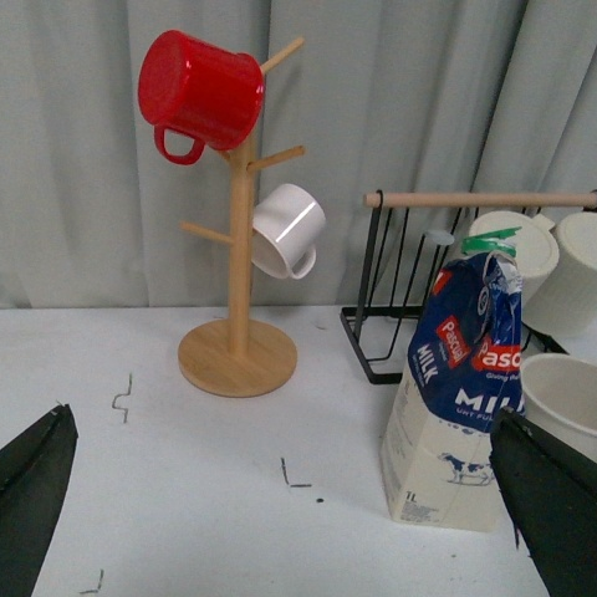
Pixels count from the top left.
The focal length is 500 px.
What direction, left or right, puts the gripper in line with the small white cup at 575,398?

Right

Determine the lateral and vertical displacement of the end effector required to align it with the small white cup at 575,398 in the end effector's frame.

Right 274 mm, then down 196 mm

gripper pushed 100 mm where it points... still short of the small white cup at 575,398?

Yes

